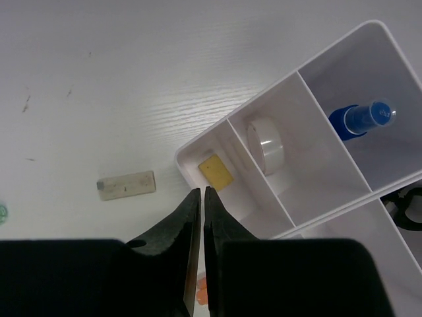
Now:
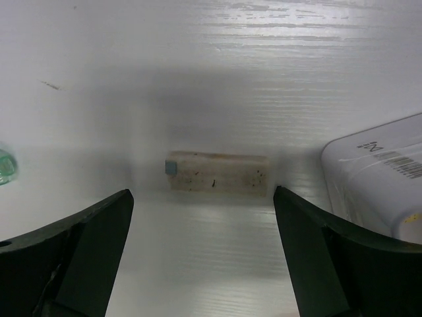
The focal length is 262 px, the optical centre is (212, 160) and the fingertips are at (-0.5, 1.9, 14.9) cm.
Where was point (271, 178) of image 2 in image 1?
[156, 179]
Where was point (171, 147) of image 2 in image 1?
[100, 176]
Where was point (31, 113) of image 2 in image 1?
[18, 176]
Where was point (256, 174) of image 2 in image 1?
[145, 178]
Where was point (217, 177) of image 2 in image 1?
[126, 184]
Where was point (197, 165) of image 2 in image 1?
[114, 180]
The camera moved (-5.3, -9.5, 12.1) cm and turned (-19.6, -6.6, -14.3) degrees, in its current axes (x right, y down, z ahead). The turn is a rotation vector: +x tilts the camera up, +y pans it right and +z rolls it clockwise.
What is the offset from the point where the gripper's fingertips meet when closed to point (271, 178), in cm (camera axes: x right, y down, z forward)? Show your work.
Match in image 1: (156, 179)
Lens distortion: small
Corrected for the turn = (156, 179) rotated by (19.6, 6.6, 14.3) degrees = (194, 78)
Parallax in y = 78 - 178 = -100 px
Pixels from centre = 78 - 160 = -82 px
Depth = (focal length · move down - pixels from centre · move ahead) / parallax = (262 · (-9.5) - (-82) · 12.1) / (-100) = (-2489 - (-992.2)) / (-100) = -1496.8 / (-100) = 15.0 cm
Right of the camera = (x - centre x) · depth / focal length = (271 - 212) · 15.0 / 262 = 3.4 cm
Down from the camera = (y - centre y) · depth / focal length = (178 - 160) · 15.0 / 262 = 1.0 cm
From the fingertips = (right, down, depth) - fingertips = (3.4, 1.0, 15.0) - (-0.5, 1.9, 14.9) = (3.9, -0.9, 0.1) cm
Between the fingers? maybe
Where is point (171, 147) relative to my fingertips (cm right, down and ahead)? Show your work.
Match in image 1: (100, 176)
Lens distortion: small
Corrected for the turn = (100, 176) rotated by (19.6, 6.6, 14.3) degrees = (140, 61)
Parallax in y = 61 - 147 = -86 px
Pixels from centre = 61 - 160 = -99 px
Depth = (focal length · move down - pixels from centre · move ahead) / parallax = (262 · (-9.5) - (-99) · 12.1) / (-86) = (-2489 - (-1197.9)) / (-86) = -1291.1 / (-86) = 15.0 cm
Right of the camera = (x - centre x) · depth / focal length = (171 - 212) · 15.0 / 262 = -2.3 cm
Down from the camera = (y - centre y) · depth / focal length = (147 - 160) · 15.0 / 262 = -0.7 cm
From the fingertips = (right, down, depth) - fingertips = (-2.3, -0.7, 15.0) - (-0.5, 1.9, 14.9) = (-1.8, -2.6, 0.1) cm
Between the fingers? no
